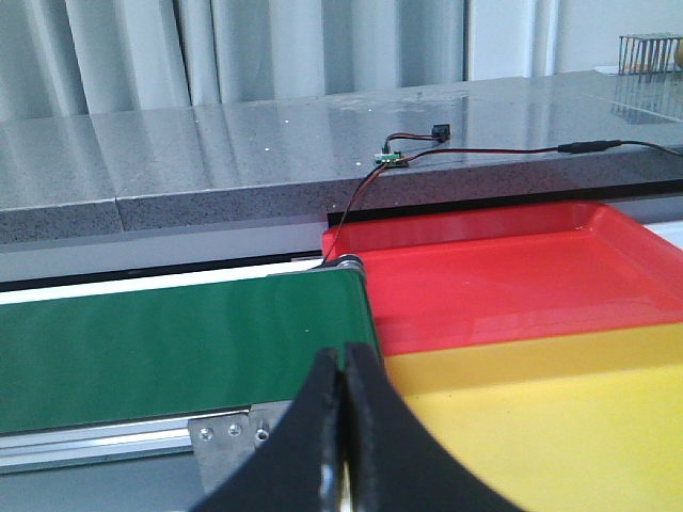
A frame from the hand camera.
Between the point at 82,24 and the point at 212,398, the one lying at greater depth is the point at 82,24.
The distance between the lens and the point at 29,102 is 122 centimeters.
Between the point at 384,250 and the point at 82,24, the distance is 93 centimeters.
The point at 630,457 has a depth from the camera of 32 centimeters.
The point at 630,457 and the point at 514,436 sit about 7 centimeters from each other.
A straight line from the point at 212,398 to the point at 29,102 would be 119 centimeters long.
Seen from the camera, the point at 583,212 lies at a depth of 60 centimeters.
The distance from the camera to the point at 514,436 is 34 centimeters.
